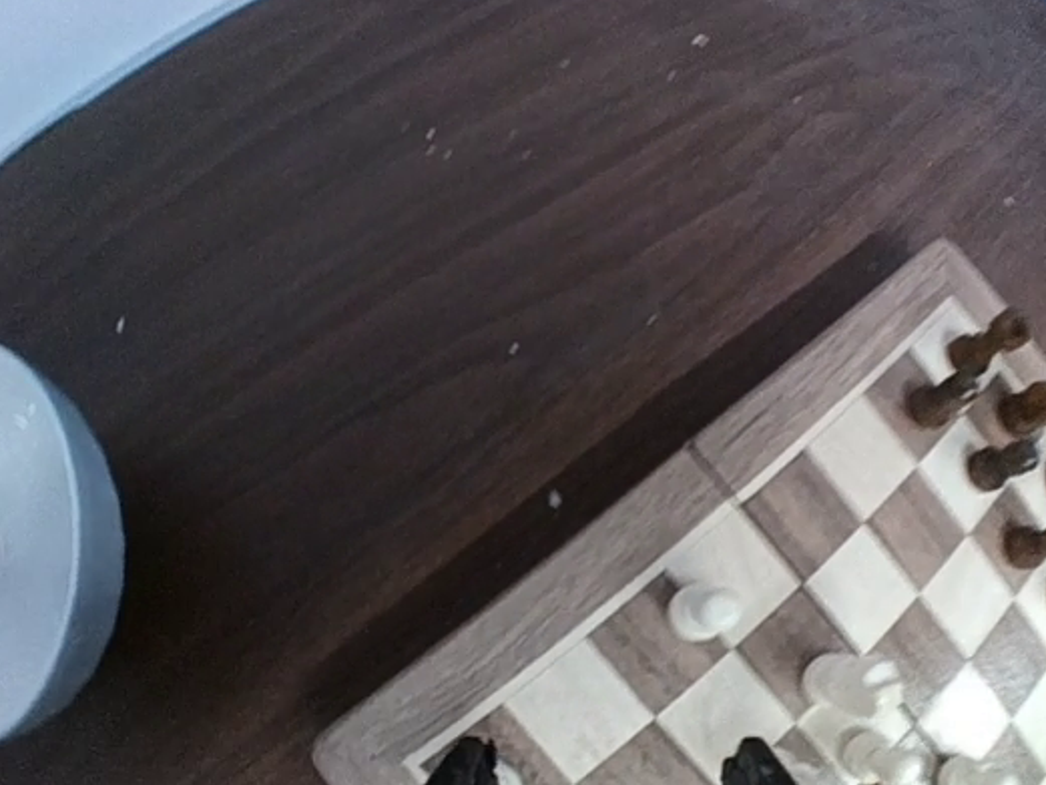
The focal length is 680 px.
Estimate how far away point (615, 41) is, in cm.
27.8
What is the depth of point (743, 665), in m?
0.183
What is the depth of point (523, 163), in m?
0.251
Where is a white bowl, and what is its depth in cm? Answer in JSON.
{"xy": [31, 498], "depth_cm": 16.3}
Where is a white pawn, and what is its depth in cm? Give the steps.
Pixel: (703, 611)
Edges: (669, 613), (741, 613)
Apparent size = 741 - 669 = 72 px
Real size ≈ 2.0 cm
Depth = focal length · real size / apparent size = 680 · 2.0 / 72 = 18.9 cm
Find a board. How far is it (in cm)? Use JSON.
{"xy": [842, 518], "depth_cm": 19.9}
